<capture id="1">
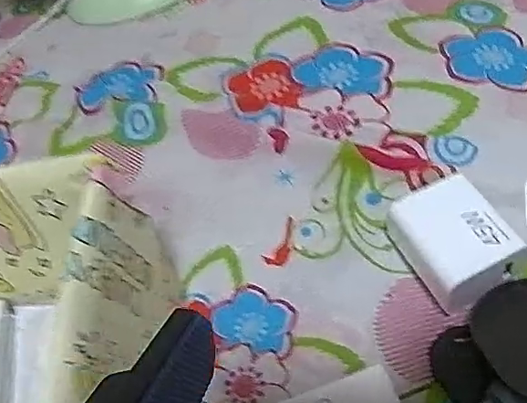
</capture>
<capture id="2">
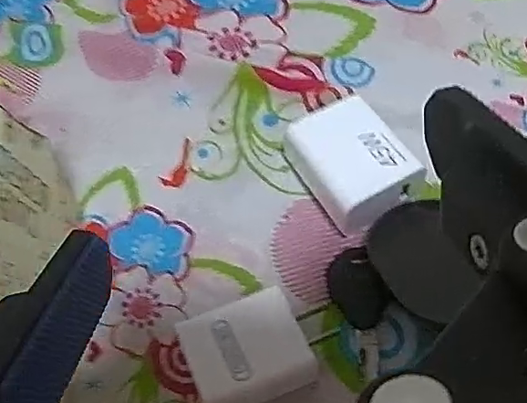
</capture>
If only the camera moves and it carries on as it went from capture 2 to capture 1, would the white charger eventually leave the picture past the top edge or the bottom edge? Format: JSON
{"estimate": "the bottom edge"}
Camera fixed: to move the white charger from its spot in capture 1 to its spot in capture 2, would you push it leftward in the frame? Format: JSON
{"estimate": "yes"}
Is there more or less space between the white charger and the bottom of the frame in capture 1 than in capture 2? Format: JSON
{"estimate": "less"}
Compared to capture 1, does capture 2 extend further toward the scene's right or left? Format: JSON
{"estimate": "right"}
